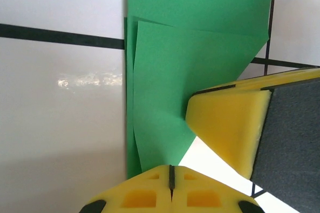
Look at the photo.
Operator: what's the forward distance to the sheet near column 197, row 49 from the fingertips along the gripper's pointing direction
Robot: 39 millimetres.
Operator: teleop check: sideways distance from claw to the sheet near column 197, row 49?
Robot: 13 millimetres to the right.
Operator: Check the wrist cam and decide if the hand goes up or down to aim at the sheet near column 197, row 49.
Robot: Up.
